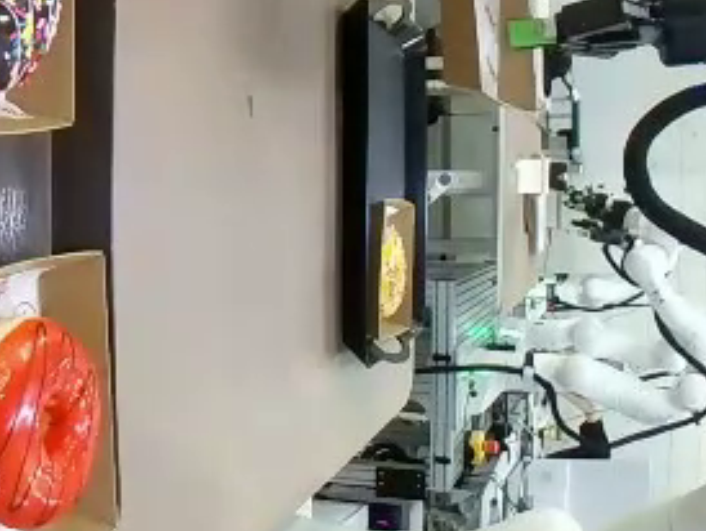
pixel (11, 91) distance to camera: 38.0 centimeters
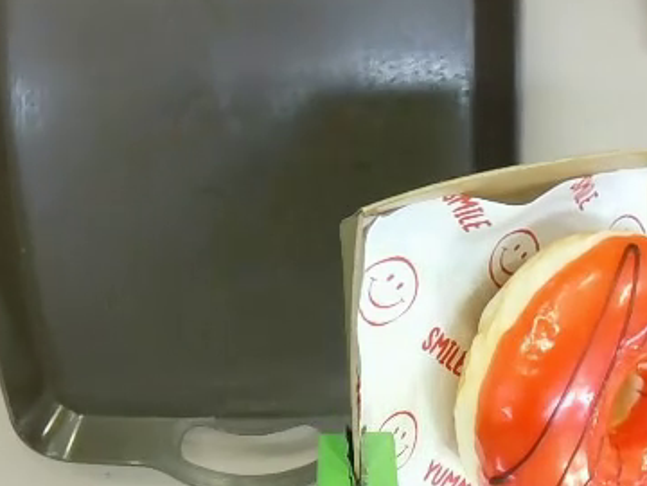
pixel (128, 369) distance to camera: 36.5 centimeters
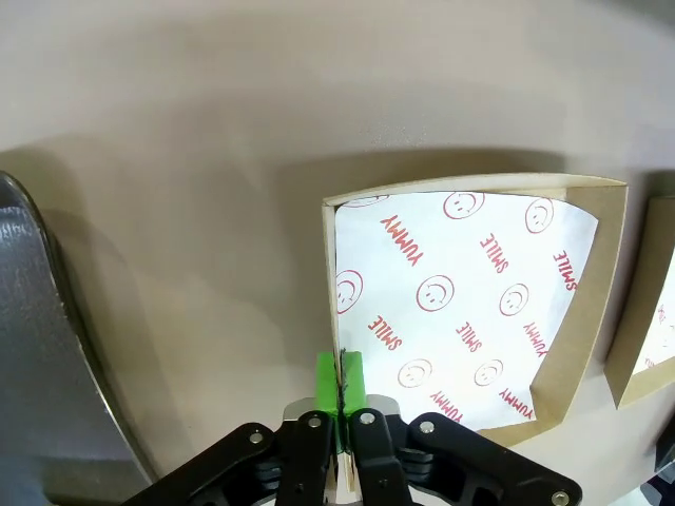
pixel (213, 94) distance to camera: 12.1 centimeters
